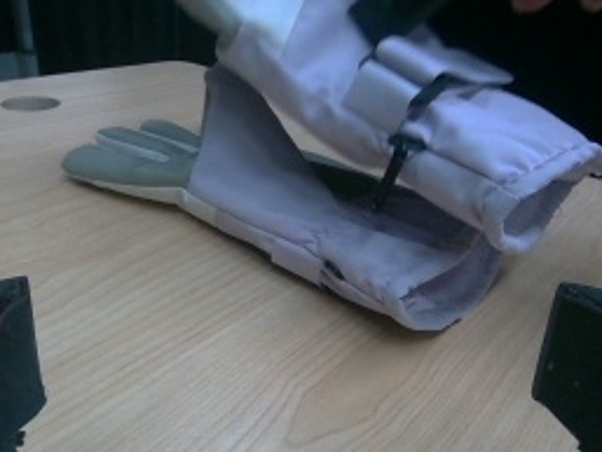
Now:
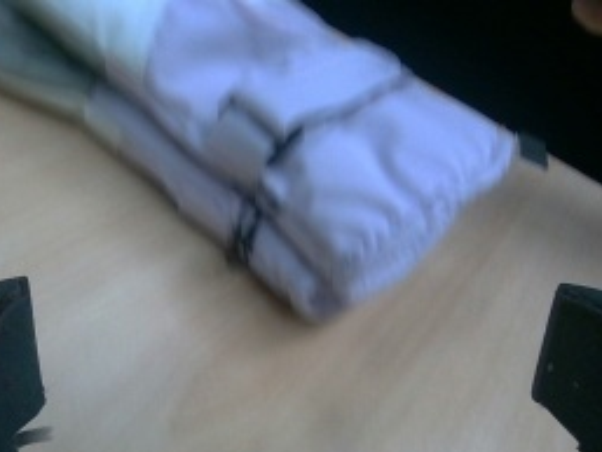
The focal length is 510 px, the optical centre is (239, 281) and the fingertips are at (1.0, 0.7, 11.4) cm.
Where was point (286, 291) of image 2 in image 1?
[383, 304]
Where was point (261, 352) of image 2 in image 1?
[368, 372]
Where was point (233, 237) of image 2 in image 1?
[323, 269]
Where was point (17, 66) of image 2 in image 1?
[128, 173]
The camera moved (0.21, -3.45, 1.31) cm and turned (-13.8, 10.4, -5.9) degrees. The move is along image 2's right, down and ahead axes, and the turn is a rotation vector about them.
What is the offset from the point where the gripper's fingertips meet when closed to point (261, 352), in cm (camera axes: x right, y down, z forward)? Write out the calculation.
Same point in image 1: (368, 372)
Lens distortion: small
Corrected for the turn = (368, 372) rotated by (13.8, -10.4, 5.9) degrees = (268, 255)
Disparity in y = 255 - 352 = -97 px
Pixels from centre = 255 - 281 = -26 px
Depth = (focal length * move down - pixels from centre * move ahead) / disparity = (510 * (-3.45) - (-26) * 1.31) / (-97) = (-1759.5 - (-34.06)) / (-97) = -1725.44 / (-97) = 17.8 cm
Right of the camera = (x - centre x) * depth / focal length = (261 - 239) * 17.8 / 510 = 0.8 cm
Down from the camera = (y - centre y) * depth / focal length = (352 - 281) * 17.8 / 510 = 2.5 cm
Offset = (right, down, depth) - fingertips = (0.8, 2.5, 17.8) - (1.0, 0.7, 11.4) = (-0.2, 1.8, 6.4) cm
Would the fingertips close on that exact spot? no
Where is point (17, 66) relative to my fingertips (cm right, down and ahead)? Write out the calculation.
Same point in image 1: (128, 173)
Lens distortion: small
Corrected for the turn = (128, 173) rotated by (13.8, -10.4, 5.9) degrees = (31, 5)
Disparity in y = 5 - 66 = -61 px
Pixels from centre = 5 - 281 = -276 px
Depth = (focal length * move down - pixels from centre * move ahead) / disparity = (510 * (-3.45) - (-276) * 1.31) / (-61) = (-1759.5 - (-361.56)) / (-61) = -1397.94 / (-61) = 22.9 cm
Right of the camera = (x - centre x) * depth / focal length = (17 - 239) * 22.9 / 510 = -10.0 cm
Down from the camera = (y - centre y) * depth / focal length = (66 - 281) * 22.9 / 510 = -9.7 cm
Offset = (right, down, depth) - fingertips = (-10.0, -9.7, 22.9) - (1.0, 0.7, 11.4) = (-11.0, -10.4, 11.5) cm
Would the fingertips close on that exact spot? no
